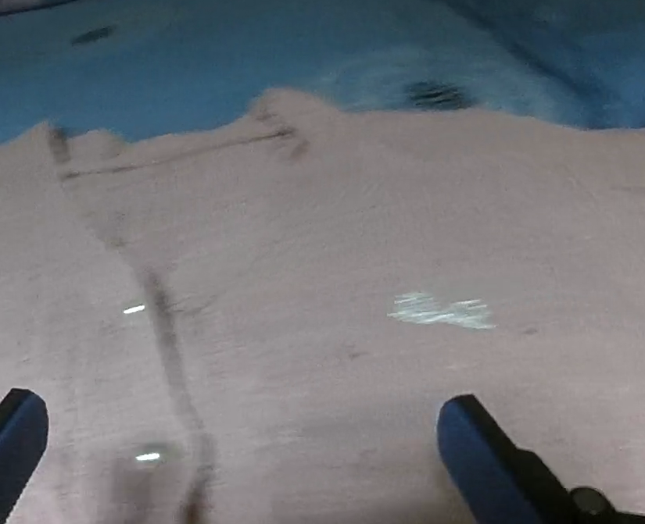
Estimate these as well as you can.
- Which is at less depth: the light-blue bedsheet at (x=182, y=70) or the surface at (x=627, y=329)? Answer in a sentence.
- The surface at (x=627, y=329) is nearer.
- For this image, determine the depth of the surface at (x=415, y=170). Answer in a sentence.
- It's 25.2 centimeters away.
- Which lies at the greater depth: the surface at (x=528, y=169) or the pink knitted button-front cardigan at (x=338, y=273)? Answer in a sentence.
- The surface at (x=528, y=169) is more distant.
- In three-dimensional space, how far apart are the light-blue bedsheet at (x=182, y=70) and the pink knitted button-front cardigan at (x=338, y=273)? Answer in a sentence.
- It comes to 24.1 centimeters.
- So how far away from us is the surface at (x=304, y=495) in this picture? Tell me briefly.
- 13.5 centimeters, roughly.
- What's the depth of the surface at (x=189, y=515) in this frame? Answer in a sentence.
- The depth is 12.8 centimeters.
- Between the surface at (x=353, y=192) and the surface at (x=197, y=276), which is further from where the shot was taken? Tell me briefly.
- Probably the surface at (x=353, y=192).
